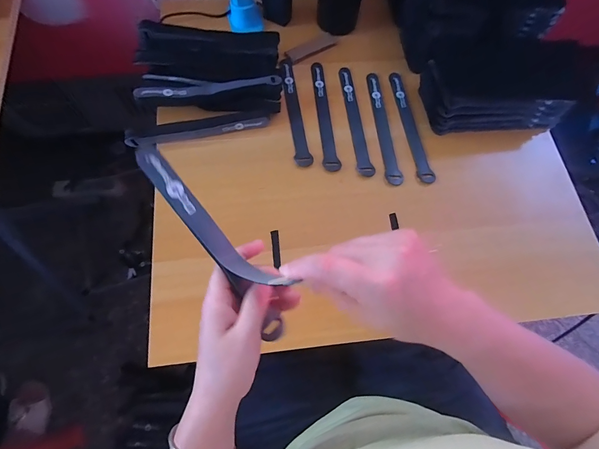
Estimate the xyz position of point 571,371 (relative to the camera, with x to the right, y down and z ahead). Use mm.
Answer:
(225, 121, 255)

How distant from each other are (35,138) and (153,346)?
3.343 ft

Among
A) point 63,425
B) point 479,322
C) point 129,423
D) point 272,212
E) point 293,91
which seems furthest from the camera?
point 63,425

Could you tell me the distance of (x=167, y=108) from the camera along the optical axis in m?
0.49

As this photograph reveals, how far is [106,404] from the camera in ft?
2.52

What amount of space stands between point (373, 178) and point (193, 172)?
251mm

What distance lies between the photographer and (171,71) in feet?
1.62

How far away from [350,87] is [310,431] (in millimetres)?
503

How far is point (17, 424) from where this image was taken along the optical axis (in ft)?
2.32

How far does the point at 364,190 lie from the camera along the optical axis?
449 mm

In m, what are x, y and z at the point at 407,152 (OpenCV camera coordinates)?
(0.161, -0.107, 0.472)

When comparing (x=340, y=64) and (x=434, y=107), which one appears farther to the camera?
(x=340, y=64)

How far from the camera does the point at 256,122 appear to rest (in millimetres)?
475

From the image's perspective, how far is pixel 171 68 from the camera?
0.49 meters

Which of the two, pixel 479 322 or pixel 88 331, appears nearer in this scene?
pixel 479 322

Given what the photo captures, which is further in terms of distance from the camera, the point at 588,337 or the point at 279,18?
the point at 588,337

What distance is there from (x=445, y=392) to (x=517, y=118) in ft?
1.35

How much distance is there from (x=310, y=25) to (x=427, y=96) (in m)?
0.26

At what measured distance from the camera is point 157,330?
0.37m

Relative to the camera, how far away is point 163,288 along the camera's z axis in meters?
0.39

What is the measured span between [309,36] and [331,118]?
188 millimetres

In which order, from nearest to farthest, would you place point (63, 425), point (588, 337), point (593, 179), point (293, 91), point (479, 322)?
point (479, 322), point (293, 91), point (593, 179), point (63, 425), point (588, 337)

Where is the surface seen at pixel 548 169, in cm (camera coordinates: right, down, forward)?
(38.4, -8.5, 48.6)
